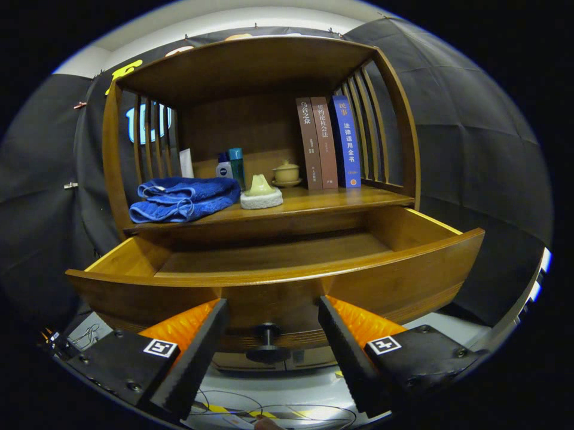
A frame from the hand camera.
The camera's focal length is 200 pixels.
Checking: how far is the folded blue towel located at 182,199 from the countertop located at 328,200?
Around 247 mm.
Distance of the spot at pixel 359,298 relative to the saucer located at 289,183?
Around 419 mm.
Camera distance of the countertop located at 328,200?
Around 327 mm.
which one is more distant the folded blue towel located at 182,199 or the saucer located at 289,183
The saucer.
